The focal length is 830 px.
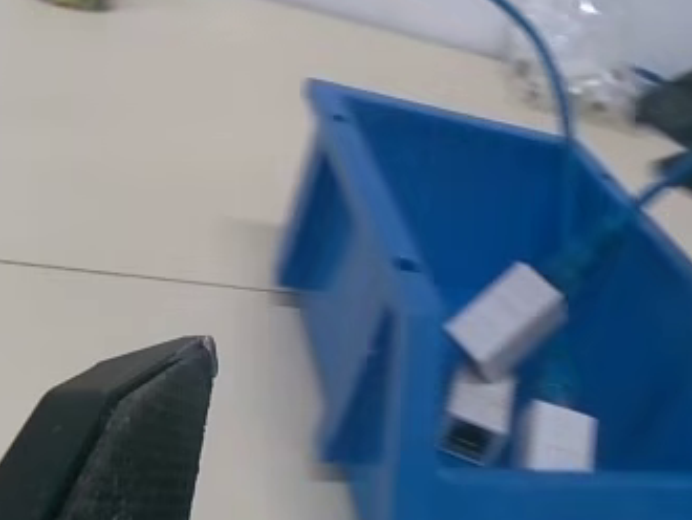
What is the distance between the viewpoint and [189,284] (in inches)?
12.55

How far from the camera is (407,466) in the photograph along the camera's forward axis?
20.4 cm

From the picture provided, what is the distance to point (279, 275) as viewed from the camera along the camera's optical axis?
0.325 meters

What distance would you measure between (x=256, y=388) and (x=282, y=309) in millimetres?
45

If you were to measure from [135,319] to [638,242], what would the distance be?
7.04 inches

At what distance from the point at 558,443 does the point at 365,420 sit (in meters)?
0.062

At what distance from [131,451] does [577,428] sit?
21.0 cm

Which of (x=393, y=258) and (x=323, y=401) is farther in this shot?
(x=323, y=401)

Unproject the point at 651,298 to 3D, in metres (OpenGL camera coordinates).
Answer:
(0.106, -0.013, -0.278)

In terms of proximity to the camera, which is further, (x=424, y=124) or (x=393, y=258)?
(x=424, y=124)

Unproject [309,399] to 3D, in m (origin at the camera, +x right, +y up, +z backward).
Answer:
(-0.012, -0.048, -0.287)

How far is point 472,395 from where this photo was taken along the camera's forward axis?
26.3 cm

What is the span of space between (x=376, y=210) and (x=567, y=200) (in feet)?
0.369

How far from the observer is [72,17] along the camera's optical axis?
51.5 centimetres

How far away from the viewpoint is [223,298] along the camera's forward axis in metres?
0.317

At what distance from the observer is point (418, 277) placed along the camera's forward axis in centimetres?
22.0

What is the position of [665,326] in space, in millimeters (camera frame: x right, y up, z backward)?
(108, -22, -270)

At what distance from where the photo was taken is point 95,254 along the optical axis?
320mm

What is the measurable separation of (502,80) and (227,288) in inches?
17.48

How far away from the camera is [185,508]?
3.73 inches
